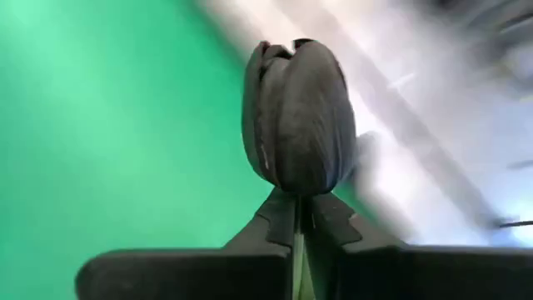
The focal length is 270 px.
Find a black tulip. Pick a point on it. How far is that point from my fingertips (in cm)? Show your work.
Where the fingertips would meet: pixel (291, 194), depth ≈ 10.9 cm
Black tulip: pixel (298, 126), depth ≈ 8.6 cm
Ahead = object depth − fingertip depth = 8.6 − 10.9 = -2.3 cm
Right of the fingertips ≈ 0.0 cm
Down from the fingertips ≈ -2.5 cm
Total distance = √(ahead² + right² + down²) = √((-2.3)² + 0.0² + (-2.5)²) = 3.4 cm
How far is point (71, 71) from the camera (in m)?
0.330
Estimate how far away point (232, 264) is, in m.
0.034
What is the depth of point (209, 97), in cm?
38.6
